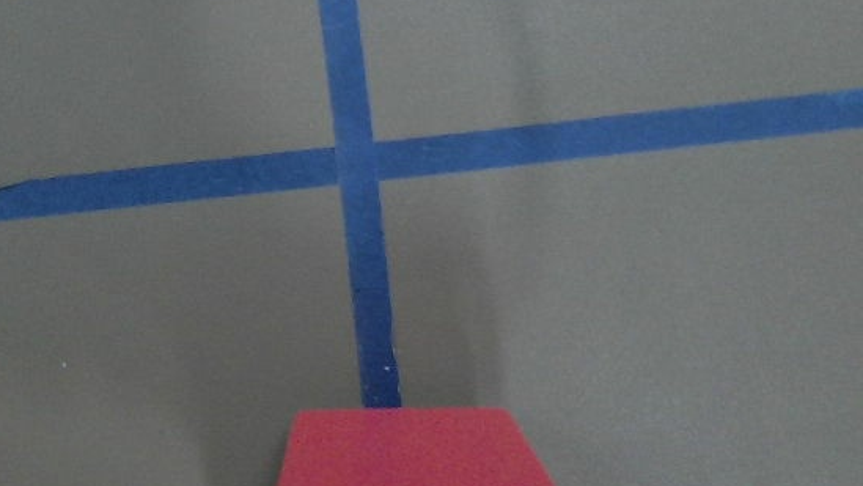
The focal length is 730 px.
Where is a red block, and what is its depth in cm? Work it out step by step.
Location: (448, 469)
Edge pixels: (282, 471), (544, 471)
Size in pixels = 544 - 282 = 262 px
Actual size ~ 5.1 cm
Distance = focal length * actual size / size in pixels = 730 * 5.1 / 262 = 14.2 cm
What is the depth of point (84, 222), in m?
0.195
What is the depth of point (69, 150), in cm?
19.6
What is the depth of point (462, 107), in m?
0.192
